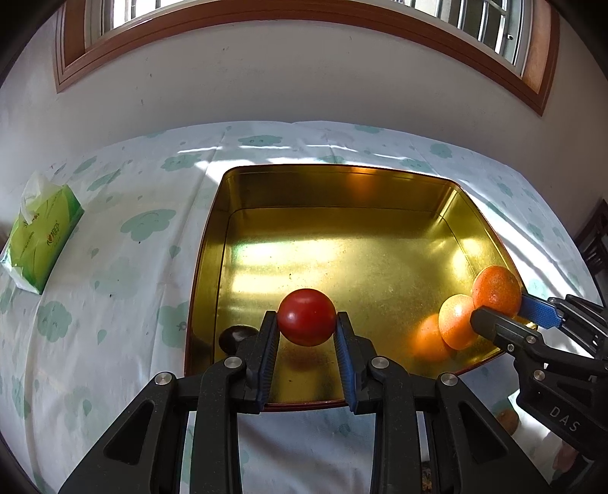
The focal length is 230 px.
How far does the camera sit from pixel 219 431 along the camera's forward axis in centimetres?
4.5

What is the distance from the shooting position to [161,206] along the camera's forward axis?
0.718 feet

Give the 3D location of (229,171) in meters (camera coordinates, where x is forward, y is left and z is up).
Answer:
(0.179, 0.064, 0.072)

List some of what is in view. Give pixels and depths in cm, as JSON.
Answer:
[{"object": "gold tray", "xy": [213, 243], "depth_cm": 15.4}, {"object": "tomato", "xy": [306, 322], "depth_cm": 10.3}]

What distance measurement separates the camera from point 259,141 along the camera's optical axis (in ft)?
1.054

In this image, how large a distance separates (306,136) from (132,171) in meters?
0.281

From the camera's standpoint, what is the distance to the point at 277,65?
1.238 feet

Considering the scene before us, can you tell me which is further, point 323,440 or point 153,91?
point 153,91

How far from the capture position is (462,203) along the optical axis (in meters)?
0.197

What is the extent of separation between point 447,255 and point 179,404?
241mm

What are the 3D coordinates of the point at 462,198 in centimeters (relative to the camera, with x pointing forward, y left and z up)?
(19.6, -16.2, 6.1)

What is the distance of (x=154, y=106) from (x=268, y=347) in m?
0.626

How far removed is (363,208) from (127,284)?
0.238 meters

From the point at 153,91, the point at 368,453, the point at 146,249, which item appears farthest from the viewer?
the point at 153,91

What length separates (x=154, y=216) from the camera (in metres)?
0.210

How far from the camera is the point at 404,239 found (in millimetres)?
212

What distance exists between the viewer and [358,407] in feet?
0.208
